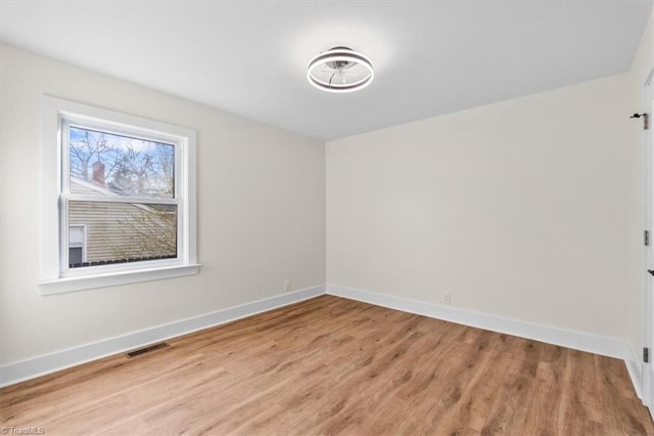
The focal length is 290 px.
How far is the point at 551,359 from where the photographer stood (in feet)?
8.66

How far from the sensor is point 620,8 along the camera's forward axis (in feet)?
6.00

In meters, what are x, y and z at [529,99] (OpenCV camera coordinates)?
(2.15, -1.25, 3.12)

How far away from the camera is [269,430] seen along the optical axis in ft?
5.82

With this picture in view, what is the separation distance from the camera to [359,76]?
2.62 m

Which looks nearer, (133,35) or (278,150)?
(133,35)

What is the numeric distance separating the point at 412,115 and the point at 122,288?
3.74 m

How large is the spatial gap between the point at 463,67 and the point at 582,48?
842 millimetres

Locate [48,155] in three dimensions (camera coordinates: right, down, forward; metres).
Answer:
(-2.28, -0.51, 2.41)

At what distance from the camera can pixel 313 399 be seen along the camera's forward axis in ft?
6.80

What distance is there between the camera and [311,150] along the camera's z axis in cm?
478

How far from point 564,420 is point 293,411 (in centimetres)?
172

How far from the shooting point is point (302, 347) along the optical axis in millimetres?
2902

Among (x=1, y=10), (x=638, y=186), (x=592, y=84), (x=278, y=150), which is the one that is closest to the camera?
(x=1, y=10)

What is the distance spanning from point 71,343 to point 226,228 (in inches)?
68.5

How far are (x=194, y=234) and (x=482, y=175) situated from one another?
11.1ft

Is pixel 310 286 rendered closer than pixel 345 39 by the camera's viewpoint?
No

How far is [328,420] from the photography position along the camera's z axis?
6.12ft

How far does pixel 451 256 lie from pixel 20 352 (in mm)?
4190

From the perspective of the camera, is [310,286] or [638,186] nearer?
[638,186]

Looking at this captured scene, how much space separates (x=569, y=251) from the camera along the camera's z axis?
9.55ft

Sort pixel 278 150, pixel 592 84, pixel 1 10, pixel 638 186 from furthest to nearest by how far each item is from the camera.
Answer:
pixel 278 150
pixel 592 84
pixel 638 186
pixel 1 10

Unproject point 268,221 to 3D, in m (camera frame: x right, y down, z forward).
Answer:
(-0.82, 0.05, 4.10)
